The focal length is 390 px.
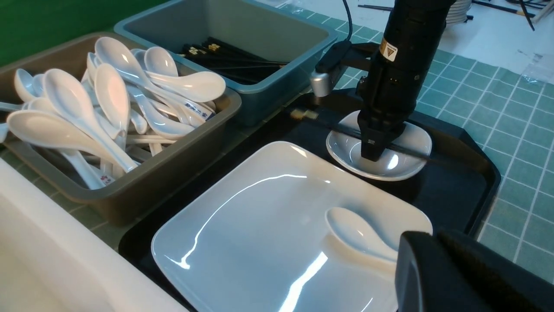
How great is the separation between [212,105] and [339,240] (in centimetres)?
23.0

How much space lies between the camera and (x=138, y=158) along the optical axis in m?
0.462

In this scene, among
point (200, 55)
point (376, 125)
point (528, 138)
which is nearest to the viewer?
point (376, 125)

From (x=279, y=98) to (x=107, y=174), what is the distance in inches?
10.70

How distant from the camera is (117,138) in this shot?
0.434 m

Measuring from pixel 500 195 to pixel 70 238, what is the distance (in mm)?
479

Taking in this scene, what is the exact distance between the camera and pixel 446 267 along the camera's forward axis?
3.72 inches

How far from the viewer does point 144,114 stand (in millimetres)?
465

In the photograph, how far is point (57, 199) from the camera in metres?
0.471

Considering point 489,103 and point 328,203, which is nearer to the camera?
point 328,203

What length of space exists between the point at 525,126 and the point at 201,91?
48.4 cm

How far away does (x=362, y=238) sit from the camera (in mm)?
434

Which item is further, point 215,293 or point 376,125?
point 376,125

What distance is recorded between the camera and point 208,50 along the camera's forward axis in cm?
73.2

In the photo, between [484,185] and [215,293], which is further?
[484,185]

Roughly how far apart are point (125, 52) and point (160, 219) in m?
0.211

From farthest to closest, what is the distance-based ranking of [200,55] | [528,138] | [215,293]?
[200,55] → [528,138] → [215,293]

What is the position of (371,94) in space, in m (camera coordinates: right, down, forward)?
(0.105, -0.075, 0.442)

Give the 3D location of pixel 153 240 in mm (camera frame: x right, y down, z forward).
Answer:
(-129, 82, 405)

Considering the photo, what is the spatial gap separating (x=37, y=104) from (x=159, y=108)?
0.429 feet

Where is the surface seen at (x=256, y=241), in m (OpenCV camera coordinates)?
(-0.024, 0.088, 0.427)

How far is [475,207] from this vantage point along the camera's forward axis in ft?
1.558

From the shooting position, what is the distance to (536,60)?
0.743 m
